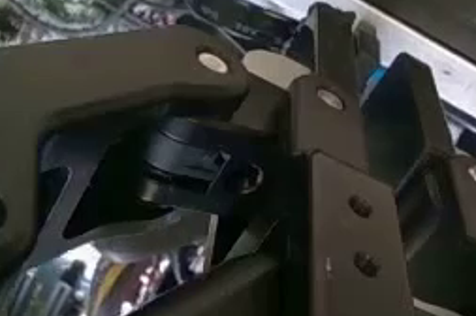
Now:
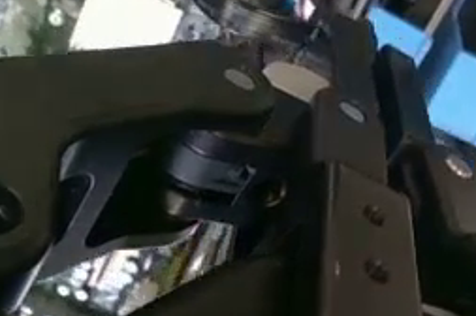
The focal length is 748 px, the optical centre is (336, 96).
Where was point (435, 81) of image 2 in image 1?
out of view
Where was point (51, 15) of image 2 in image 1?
out of view
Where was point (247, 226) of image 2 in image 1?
on the gripper
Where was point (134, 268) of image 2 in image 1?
out of view
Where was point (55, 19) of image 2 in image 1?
hidden
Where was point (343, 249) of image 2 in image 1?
on the gripper
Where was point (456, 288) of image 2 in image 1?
on the gripper
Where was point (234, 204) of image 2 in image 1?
on the gripper
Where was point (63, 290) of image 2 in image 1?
out of view
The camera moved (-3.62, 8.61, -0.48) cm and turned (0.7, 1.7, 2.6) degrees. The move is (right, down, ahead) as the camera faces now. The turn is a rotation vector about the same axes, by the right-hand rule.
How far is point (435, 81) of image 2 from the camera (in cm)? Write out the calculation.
Match in image 1: out of view, so can't triangulate
Estimated depth ≈ 23.7 cm
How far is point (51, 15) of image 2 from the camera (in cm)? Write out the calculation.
Match in image 1: out of view, so can't triangulate
Estimated depth ≈ 37.4 cm
